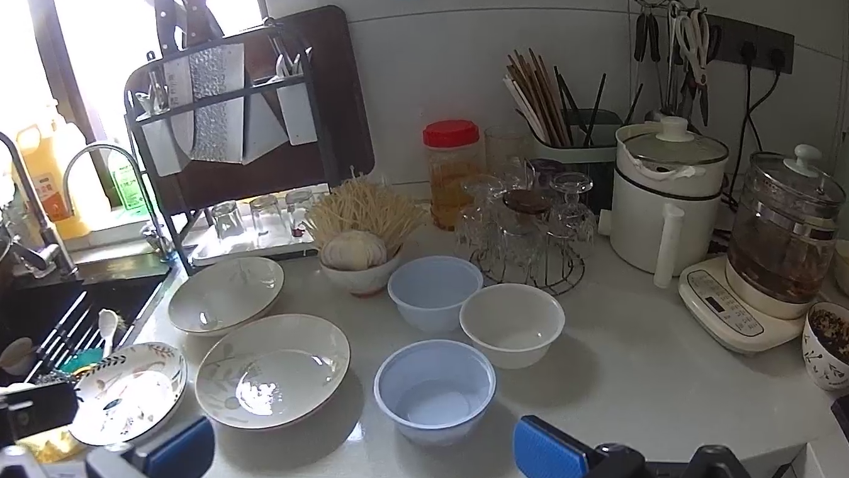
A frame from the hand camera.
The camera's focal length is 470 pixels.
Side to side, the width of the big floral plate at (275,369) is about 18.7cm.
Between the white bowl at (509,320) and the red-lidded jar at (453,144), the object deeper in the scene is the red-lidded jar.
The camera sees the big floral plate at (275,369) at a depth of 56.2cm.
